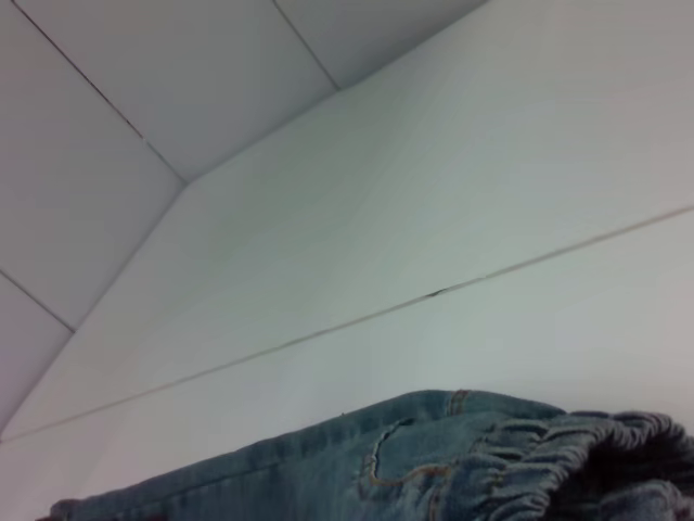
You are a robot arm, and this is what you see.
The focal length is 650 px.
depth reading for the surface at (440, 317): 44.3 cm
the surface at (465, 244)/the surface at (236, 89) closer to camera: the surface at (465, 244)
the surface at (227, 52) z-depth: 104.3 cm
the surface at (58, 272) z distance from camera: 100.2 cm
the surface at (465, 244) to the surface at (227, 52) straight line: 69.8 cm
